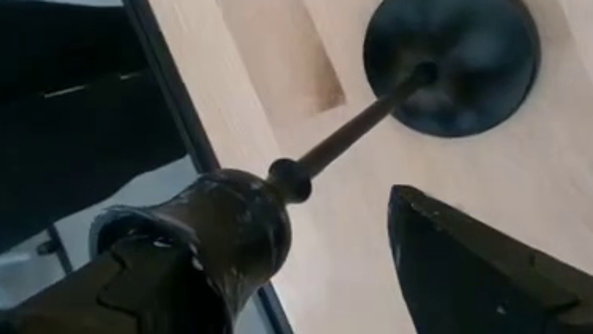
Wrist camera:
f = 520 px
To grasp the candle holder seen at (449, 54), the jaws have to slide right.
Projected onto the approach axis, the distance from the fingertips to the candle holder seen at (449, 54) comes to 10 centimetres.
